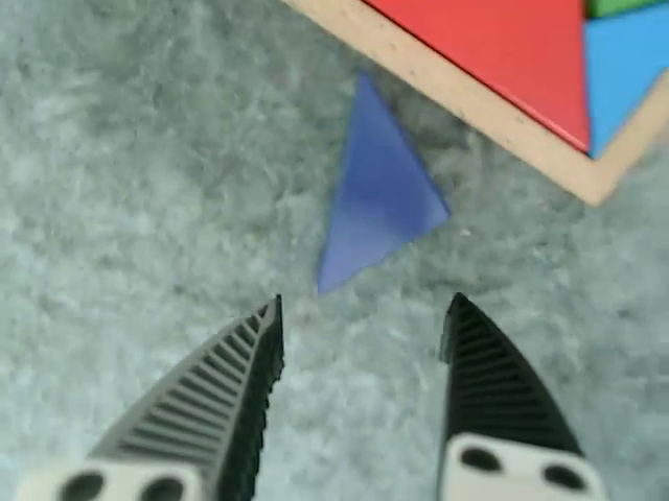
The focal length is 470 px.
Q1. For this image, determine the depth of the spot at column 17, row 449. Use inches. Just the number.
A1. 7.5

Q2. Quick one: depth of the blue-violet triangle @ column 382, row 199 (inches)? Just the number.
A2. 5.6

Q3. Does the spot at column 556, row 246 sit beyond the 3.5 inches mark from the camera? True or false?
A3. True.

